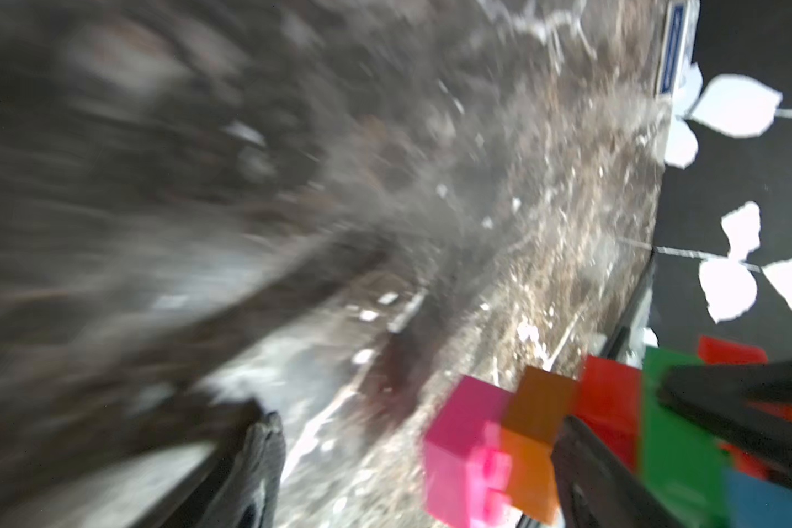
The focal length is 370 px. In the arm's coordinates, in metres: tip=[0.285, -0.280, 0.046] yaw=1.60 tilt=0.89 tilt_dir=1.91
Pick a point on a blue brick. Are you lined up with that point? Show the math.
Blue brick: at (774, 521)
Spot straight below the gripper: (336, 382)
Gap right in the image ≈ 0.046 m
Gap up in the image ≈ -0.012 m
Image right, in the arm's axes = (cos(yaw), sin(yaw)) = (cos(1.60), sin(1.60)) = (-0.029, 1.000)
Image up, in the arm's axes = (-sin(yaw), cos(yaw)) = (-1.000, -0.029)
Move = gap right · image right + gap up · image up = 0.046 · (-0.029, 1.000) + (-0.012) · (-1.000, -0.029) = (0.011, 0.046) m
Target = tip + move = (0.285, -0.280) + (0.011, 0.046) = (0.296, -0.234) m
Length of the move = √(0.011² + 0.046²) = 0.047 m
Lined up (within 0.02 m)? 0.047 ≥ 0.02, so no
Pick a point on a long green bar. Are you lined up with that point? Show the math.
Long green bar: at (677, 442)
Spot straight below the gripper: (336, 382)
Gap right in the image ≈ 0.058 m
Gap up in the image ≈ -0.012 m
Image right, in the arm's axes = (cos(yaw), sin(yaw)) = (cos(1.60), sin(1.60)) = (-0.029, 1.000)
Image up, in the arm's axes = (-sin(yaw), cos(yaw)) = (-1.000, -0.029)
Move = gap right · image right + gap up · image up = 0.058 · (-0.029, 1.000) + (-0.012) · (-1.000, -0.029) = (0.010, 0.058) m
Target = tip + move = (0.285, -0.280) + (0.010, 0.058) = (0.295, -0.222) m
Length of the move = √(0.010² + 0.058²) = 0.059 m
Lined up (within 0.02 m)? 0.059 ≥ 0.02, so no
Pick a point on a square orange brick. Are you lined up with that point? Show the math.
Square orange brick: at (539, 412)
Spot straight below the gripper: (336, 382)
Gap right in the image ≈ 0.047 m
Gap up in the image ≈ -0.014 m
Image right, in the arm's axes = (cos(yaw), sin(yaw)) = (cos(1.60), sin(1.60)) = (-0.029, 1.000)
Image up, in the arm's axes = (-sin(yaw), cos(yaw)) = (-1.000, -0.029)
Move = gap right · image right + gap up · image up = 0.047 · (-0.029, 1.000) + (-0.014) · (-1.000, -0.029) = (0.013, 0.047) m
Target = tip + move = (0.285, -0.280) + (0.013, 0.047) = (0.298, -0.233) m
Length of the move = √(0.013² + 0.047²) = 0.049 m
Lined up (within 0.02 m)? 0.049 ≥ 0.02, so no
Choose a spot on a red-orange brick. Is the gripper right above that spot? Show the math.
Red-orange brick: at (610, 406)
Spot straight below the gripper: (336, 382)
Gap right in the image ≈ 0.059 m
Gap up in the image ≈ -0.011 m
Image right, in the arm's axes = (cos(yaw), sin(yaw)) = (cos(1.60), sin(1.60)) = (-0.029, 1.000)
Image up, in the arm's axes = (-sin(yaw), cos(yaw)) = (-1.000, -0.029)
Move = gap right · image right + gap up · image up = 0.059 · (-0.029, 1.000) + (-0.011) · (-1.000, -0.029) = (0.009, 0.059) m
Target = tip + move = (0.285, -0.280) + (0.009, 0.059) = (0.294, -0.221) m
Length of the move = √(0.009² + 0.059²) = 0.060 m
Lined up (within 0.02 m)? 0.060 ≥ 0.02, so no
